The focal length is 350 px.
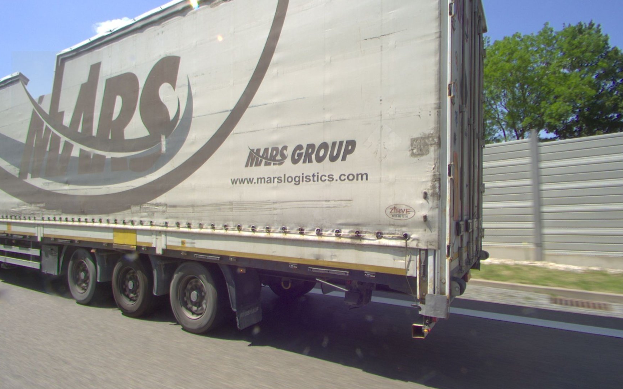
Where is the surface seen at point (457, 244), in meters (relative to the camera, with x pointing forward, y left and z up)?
(2.67, -1.11, -0.37)

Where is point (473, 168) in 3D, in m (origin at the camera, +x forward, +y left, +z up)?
(2.64, -1.20, 0.18)

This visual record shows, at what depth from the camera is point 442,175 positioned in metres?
2.76

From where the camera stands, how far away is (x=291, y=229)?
3446 mm

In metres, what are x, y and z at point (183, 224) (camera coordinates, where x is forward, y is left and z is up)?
(4.23, 1.55, -0.35)

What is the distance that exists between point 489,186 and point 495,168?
0.34 meters

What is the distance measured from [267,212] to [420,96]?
69.2 inches

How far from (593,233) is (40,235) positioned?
36.2ft

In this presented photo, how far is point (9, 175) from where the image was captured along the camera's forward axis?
694cm

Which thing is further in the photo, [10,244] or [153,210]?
[10,244]

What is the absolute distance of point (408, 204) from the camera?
288 centimetres

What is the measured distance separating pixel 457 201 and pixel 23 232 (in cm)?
768

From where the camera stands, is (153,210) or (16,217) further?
(16,217)

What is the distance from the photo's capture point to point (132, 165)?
481cm

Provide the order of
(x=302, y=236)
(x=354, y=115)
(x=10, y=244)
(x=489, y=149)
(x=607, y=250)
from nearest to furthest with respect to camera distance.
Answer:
(x=489, y=149) < (x=354, y=115) < (x=302, y=236) < (x=607, y=250) < (x=10, y=244)

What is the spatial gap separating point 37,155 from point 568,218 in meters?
11.0

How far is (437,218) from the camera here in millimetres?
2743

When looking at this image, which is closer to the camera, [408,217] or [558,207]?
[408,217]

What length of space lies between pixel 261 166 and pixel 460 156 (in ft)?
6.26

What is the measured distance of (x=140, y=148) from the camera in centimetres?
474

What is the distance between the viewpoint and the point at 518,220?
8.64 meters

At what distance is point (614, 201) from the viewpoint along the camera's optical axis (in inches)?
296

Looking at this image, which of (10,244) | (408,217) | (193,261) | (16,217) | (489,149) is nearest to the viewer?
(489,149)
